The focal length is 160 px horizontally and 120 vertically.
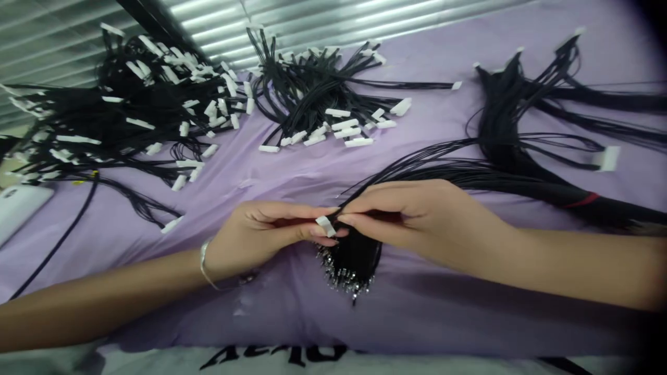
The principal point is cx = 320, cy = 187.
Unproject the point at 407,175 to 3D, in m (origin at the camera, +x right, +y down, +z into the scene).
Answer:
(0.099, -0.018, 0.186)

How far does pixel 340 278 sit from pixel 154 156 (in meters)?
0.38

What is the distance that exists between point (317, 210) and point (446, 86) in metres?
0.31

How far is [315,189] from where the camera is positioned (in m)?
0.20

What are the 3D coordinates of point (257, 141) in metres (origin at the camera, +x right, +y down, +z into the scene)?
(-0.099, -0.095, 0.259)

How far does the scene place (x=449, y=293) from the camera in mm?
139

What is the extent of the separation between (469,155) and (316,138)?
0.623ft

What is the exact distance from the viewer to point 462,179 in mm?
167

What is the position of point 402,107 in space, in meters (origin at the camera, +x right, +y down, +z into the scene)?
(0.113, -0.146, 0.226)

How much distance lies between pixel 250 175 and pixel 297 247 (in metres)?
0.13

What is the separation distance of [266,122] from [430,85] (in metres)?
0.27

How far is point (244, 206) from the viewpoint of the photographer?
13.6 centimetres

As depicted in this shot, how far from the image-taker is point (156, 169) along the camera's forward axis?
0.894ft

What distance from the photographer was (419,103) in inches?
9.34

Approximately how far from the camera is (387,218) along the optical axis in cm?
12.1

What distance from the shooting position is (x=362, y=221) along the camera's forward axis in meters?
0.12

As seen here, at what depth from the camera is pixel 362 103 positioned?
24.5 centimetres
